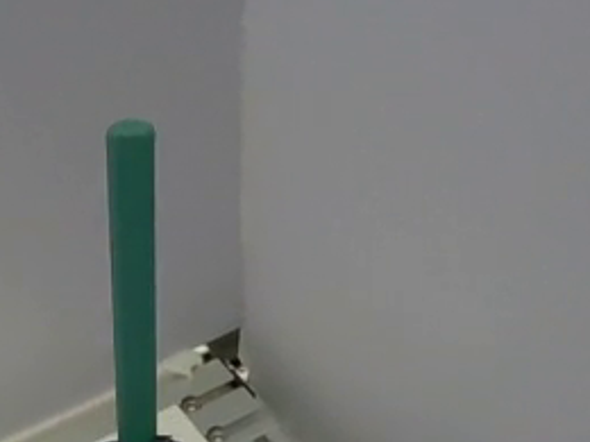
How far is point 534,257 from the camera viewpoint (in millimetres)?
340

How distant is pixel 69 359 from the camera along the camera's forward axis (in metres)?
0.502

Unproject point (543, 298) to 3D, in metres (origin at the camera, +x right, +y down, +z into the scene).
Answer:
(0.090, 0.029, 0.342)

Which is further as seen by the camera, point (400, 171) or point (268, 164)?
point (268, 164)

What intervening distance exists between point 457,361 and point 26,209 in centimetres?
21.5

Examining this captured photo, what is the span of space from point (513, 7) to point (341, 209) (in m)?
0.148

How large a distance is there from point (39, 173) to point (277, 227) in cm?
13.5

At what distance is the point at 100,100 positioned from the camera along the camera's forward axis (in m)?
0.427

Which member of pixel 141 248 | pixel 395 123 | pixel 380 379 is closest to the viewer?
pixel 141 248

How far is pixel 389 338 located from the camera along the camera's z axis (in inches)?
17.19

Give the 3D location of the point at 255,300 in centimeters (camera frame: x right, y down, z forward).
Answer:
(-2.5, 4.9, 54.5)

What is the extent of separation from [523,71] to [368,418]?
8.75 inches

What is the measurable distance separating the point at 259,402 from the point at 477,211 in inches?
9.27

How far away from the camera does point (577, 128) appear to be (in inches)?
11.98

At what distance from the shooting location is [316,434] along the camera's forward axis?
0.515 meters

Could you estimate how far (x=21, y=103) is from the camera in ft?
1.313

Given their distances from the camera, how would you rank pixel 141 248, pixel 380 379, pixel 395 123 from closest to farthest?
pixel 141 248, pixel 395 123, pixel 380 379

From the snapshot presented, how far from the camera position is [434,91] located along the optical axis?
1.165 feet

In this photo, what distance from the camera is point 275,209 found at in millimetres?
489

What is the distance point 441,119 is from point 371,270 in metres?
0.099

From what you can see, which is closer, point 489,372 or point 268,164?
point 489,372

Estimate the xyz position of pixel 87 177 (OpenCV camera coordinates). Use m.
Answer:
(-0.104, -0.021, 0.445)

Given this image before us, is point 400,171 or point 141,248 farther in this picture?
point 400,171
